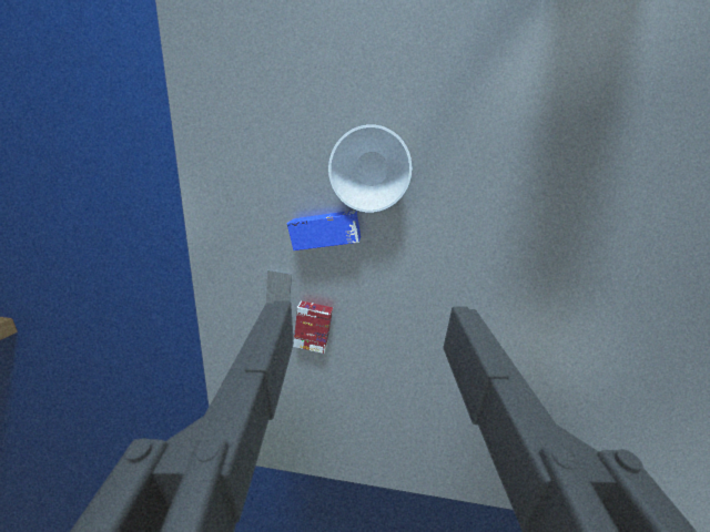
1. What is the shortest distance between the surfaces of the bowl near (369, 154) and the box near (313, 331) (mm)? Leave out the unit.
152
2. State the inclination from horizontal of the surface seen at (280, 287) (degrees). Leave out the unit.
0
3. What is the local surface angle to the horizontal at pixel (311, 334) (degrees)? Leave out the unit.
0
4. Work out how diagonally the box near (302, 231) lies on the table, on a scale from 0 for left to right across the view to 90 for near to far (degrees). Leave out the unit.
9
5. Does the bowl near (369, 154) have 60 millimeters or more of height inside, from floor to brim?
No
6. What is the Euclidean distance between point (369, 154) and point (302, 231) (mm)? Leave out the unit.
121
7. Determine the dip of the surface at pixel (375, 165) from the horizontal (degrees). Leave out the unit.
0
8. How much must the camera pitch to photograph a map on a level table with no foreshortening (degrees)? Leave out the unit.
21
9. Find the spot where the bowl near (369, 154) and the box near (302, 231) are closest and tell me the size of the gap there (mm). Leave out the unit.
9
